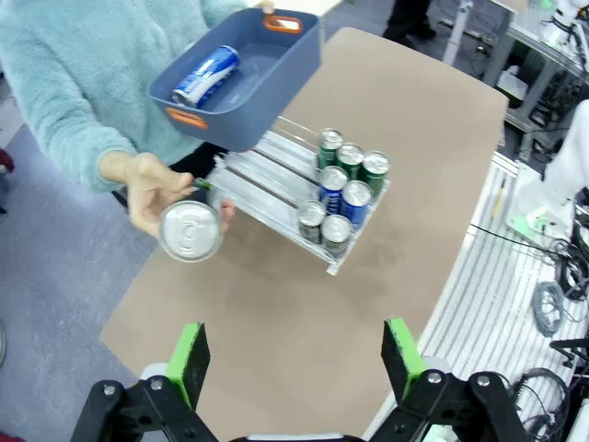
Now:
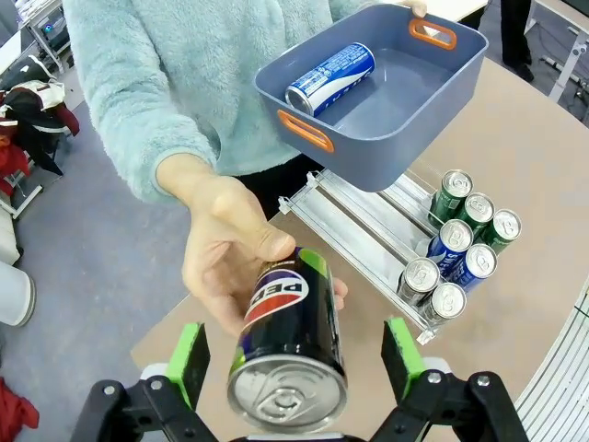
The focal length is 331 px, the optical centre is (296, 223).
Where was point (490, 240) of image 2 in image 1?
[367, 178]
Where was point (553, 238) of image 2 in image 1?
[438, 171]
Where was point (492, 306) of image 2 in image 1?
[389, 234]
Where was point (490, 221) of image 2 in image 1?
[361, 162]
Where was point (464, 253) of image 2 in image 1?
[342, 190]
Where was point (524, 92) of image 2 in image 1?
[401, 55]
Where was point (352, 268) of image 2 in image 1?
[263, 225]
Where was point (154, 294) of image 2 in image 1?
[111, 305]
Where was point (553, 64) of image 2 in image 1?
[452, 25]
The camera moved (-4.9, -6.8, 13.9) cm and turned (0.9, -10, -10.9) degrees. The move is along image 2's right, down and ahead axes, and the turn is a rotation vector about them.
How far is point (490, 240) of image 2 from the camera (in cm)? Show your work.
Match in image 1: (367, 178)
Lens distortion: too large to triangulate
Depth by eye ≈ 46.4 cm
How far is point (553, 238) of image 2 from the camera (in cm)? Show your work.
Match in image 1: (438, 171)
Lens distortion: too large to triangulate
Depth by eye ≈ 54.7 cm
